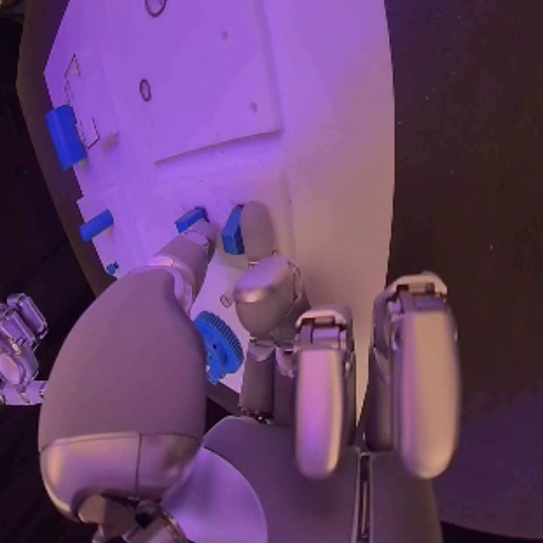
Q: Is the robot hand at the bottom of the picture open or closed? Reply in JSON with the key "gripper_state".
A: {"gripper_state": "open"}
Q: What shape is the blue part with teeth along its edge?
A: It is round like a wheel, with teeth around its rim.
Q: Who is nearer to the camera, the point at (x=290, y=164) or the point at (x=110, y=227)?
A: the point at (x=290, y=164)
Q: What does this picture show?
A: A grey robotic hand reaches over a pale board holding several blue parts, under purple-tinted light, with part of another robot hand at the left edge.
